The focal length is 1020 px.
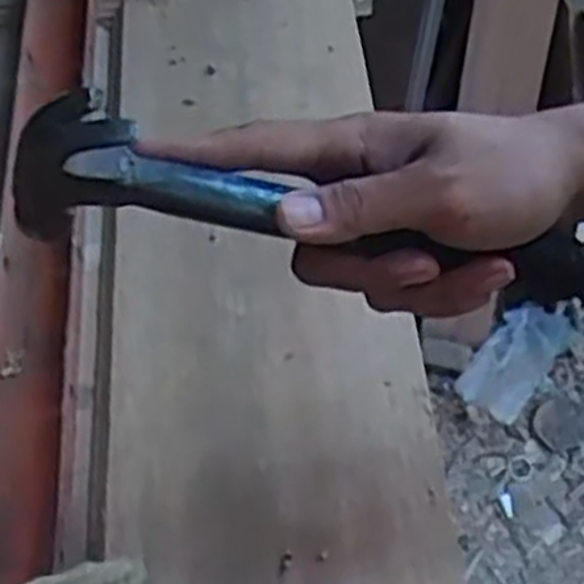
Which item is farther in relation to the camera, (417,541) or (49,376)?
(49,376)

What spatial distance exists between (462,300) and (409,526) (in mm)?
177

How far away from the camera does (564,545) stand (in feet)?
4.792

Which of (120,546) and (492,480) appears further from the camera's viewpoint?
(492,480)

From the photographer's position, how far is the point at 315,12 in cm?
82.8

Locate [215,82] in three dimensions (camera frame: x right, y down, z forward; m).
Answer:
(-0.058, -0.160, 0.775)

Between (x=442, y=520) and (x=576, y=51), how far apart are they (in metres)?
0.917

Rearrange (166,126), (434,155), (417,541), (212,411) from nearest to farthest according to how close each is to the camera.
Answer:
(434,155) → (417,541) → (212,411) → (166,126)

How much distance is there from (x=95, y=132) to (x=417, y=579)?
1.011 feet

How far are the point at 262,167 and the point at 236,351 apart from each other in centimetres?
23.6

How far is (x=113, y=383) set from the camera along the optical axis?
2.027ft

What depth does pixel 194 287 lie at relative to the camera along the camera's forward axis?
65.1 cm

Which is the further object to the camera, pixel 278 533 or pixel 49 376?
pixel 49 376

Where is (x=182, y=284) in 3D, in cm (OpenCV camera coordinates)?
(-6.9, -0.5, 65.2)

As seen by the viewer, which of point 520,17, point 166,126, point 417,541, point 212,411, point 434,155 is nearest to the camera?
point 434,155

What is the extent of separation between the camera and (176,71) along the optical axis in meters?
0.784

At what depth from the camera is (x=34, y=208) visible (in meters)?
0.407

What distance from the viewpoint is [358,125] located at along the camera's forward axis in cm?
41.6

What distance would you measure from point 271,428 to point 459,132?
0.833ft

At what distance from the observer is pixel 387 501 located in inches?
22.44

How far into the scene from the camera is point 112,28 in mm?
833

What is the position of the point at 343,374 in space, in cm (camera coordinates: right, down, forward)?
(3.2, 4.9, 62.2)
